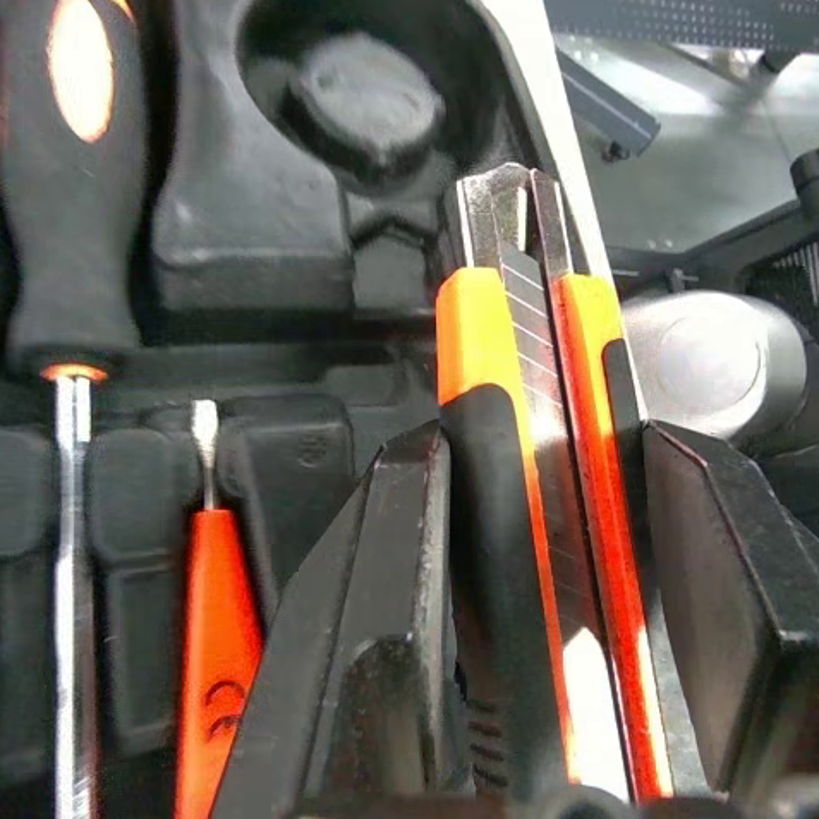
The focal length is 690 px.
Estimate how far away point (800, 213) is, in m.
0.567
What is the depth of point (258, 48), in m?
0.143
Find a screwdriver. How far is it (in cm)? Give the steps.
Position in the image: (222, 617)
Endpoints: (186, 609), (256, 612)
Apparent size = √((256 − 186)² + (612 − 609)²) = 70 px
Physical size ≈ 1.0 cm
Depth = focal length × physical size / apparent size = 690 × 1.0 / 70 = 9.9 cm
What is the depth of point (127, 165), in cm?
12.2
